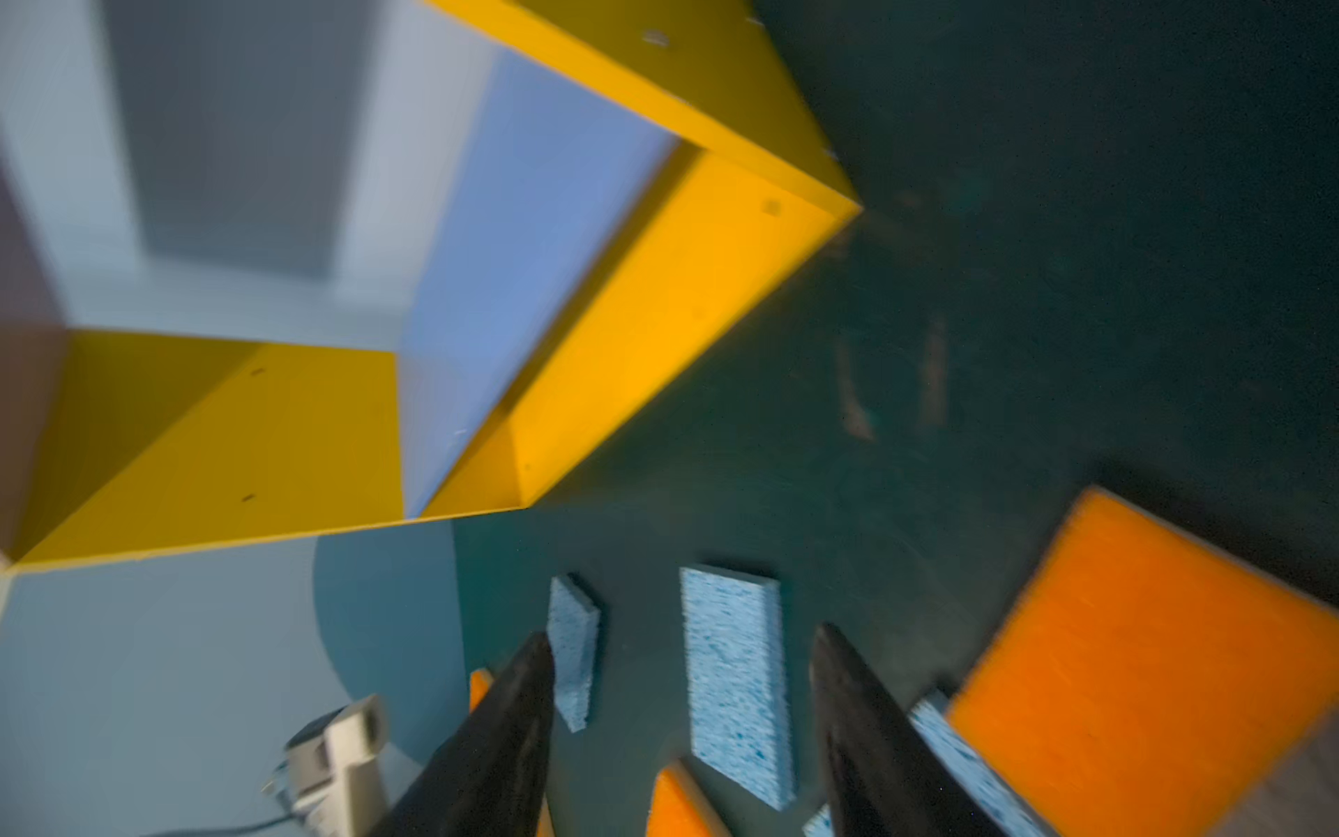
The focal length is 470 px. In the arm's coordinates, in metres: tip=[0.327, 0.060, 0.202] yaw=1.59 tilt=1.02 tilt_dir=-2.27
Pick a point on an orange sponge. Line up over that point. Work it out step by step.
Orange sponge: at (1155, 675)
Where the gripper would land: (991, 535)
Offset right in the picture ≈ 0.051 m
Offset up in the picture ≈ -0.037 m
Picture right, in the arm's axes = (cos(yaw), sin(yaw)) = (cos(1.59), sin(1.59)) = (-0.019, 1.000)
Picture up, in the arm's axes = (-sin(yaw), cos(yaw)) = (-1.000, -0.019)
Move = offset right × picture right + offset up × picture up = 0.051 × (-0.019, 1.000) + (-0.037) × (-1.000, -0.019) = (0.036, 0.052) m
Goal = tip + move = (0.327, 0.060) + (0.036, 0.052) = (0.363, 0.112) m
Distance to move = √(0.036² + 0.052²) = 0.063 m
Already lined up (within 0.02 m)? 0.063 ≥ 0.02, so no
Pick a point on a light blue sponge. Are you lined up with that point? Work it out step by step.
Light blue sponge: at (732, 602)
Where the gripper would land: (991, 535)
Offset right in the picture ≈ -0.148 m
Offset up in the picture ≈ -0.057 m
Picture right, in the arm's axes = (cos(yaw), sin(yaw)) = (cos(1.59), sin(1.59)) = (-0.019, 1.000)
Picture up, in the arm's axes = (-sin(yaw), cos(yaw)) = (-1.000, -0.019)
Move = offset right × picture right + offset up × picture up = -0.148 × (-0.019, 1.000) + (-0.057) × (-1.000, -0.019) = (0.060, -0.147) m
Goal = tip + move = (0.327, 0.060) + (0.060, -0.147) = (0.387, -0.087) m
Distance to move = √(0.060² + (-0.147)²) = 0.159 m
Lined up (within 0.02 m)? 0.159 ≥ 0.02, so no
